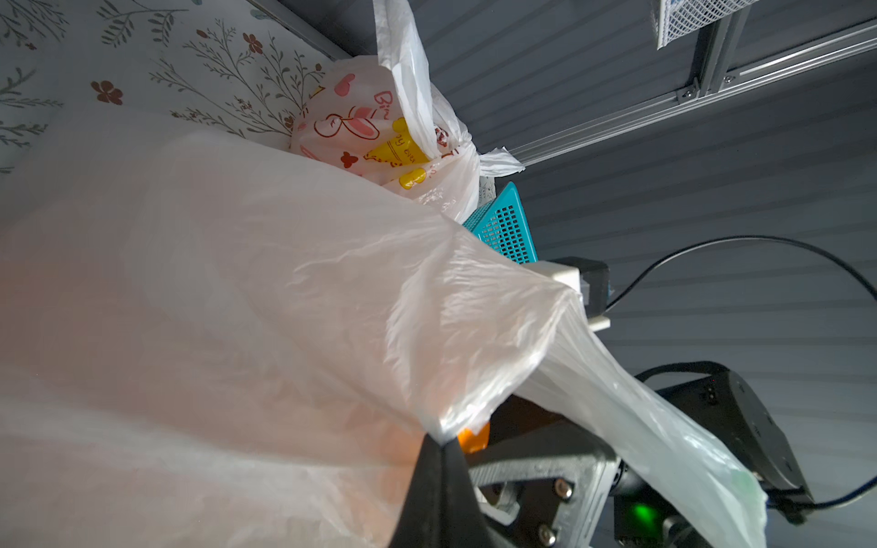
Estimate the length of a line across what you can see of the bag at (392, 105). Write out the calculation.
Physical size ≈ 23.5 cm
Endpoints: (333, 65), (496, 176)
Size in pixels = sqrt((496 - 333)^2 + (176 - 65)^2) = 197 px
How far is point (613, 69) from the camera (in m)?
0.537
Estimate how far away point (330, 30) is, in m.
0.415
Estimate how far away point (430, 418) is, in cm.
9.1
